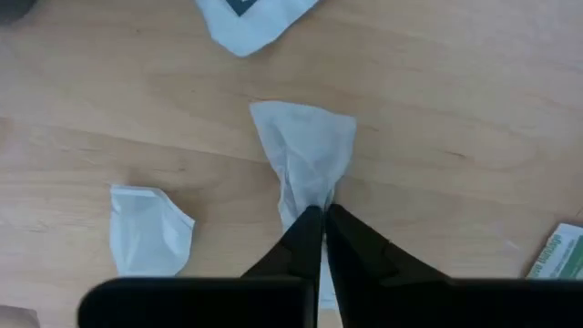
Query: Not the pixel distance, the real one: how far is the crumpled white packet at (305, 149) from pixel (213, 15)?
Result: 4.7 cm
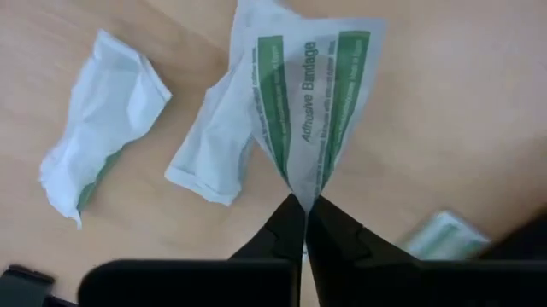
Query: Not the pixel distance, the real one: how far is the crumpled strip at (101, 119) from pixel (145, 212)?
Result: 5.3 cm
